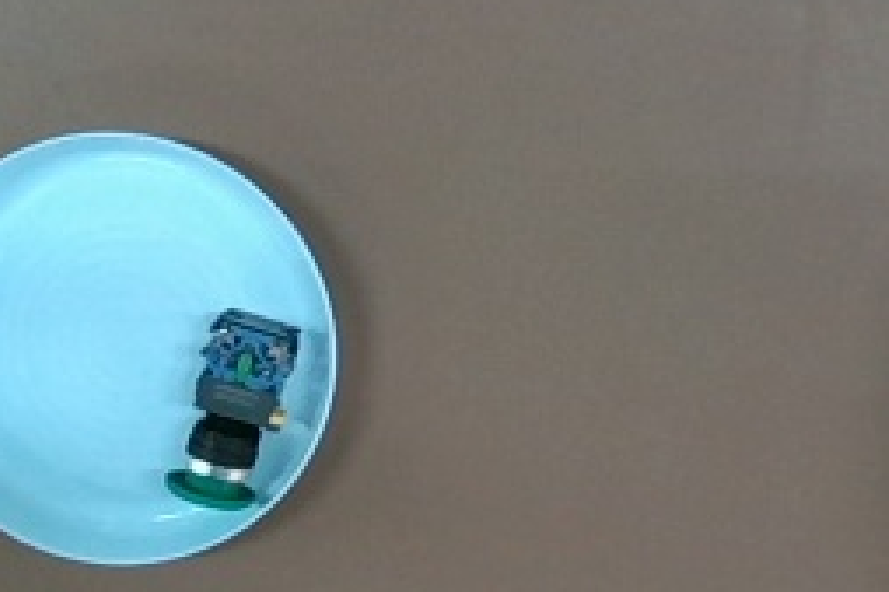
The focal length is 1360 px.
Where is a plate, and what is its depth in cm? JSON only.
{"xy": [36, 387], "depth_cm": 57.8}
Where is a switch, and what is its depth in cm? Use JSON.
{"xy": [236, 408], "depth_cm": 55.5}
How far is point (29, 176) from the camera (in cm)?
56.6
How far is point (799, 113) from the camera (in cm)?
57.3
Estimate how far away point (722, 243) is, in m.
0.579
